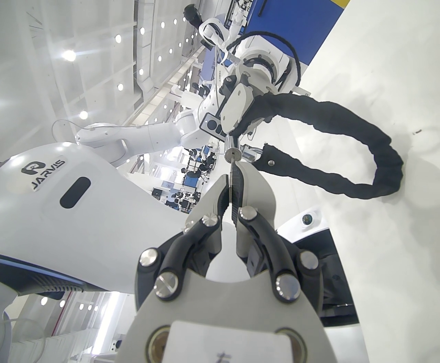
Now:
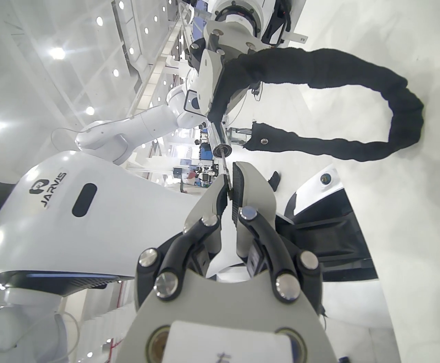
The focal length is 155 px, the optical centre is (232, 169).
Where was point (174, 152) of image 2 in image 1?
[158, 173]
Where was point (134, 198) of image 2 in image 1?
[123, 201]
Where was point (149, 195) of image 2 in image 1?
[138, 201]
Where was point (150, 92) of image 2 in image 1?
[149, 112]
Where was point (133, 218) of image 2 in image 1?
[118, 221]
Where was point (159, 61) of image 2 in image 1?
[165, 87]
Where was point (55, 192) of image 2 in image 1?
[49, 177]
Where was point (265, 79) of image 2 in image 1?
[282, 114]
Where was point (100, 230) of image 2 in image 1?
[81, 226]
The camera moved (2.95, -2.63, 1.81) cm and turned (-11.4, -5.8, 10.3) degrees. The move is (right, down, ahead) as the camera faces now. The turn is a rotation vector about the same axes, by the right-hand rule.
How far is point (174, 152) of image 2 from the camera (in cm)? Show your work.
Match in image 1: (158, 173)
Lens distortion: small
Corrected for the turn = (158, 173) rotated by (11.4, 5.8, -10.3) degrees = (175, 154)
Shift in y = 154 - 152 = 2 px, too small to triangulate
Estimated depth ~ 475.3 cm
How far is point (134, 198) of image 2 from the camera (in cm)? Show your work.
Match in image 1: (123, 201)
Lens distortion: small
Corrected for the turn = (123, 201) rotated by (11.4, 5.8, -10.3) degrees = (152, 185)
Shift in x = 152 - 134 = 18 px
Pixels from centre = 152 - 232 = -80 px
Depth = (focal length * move right - pixels from centre * move ahead) / shift = (155 * 2.95 - (-80) * 1.81) / 18 = (457.25 - (-144.8)) / 18 = 602.05 / 18 = 33.4 cm
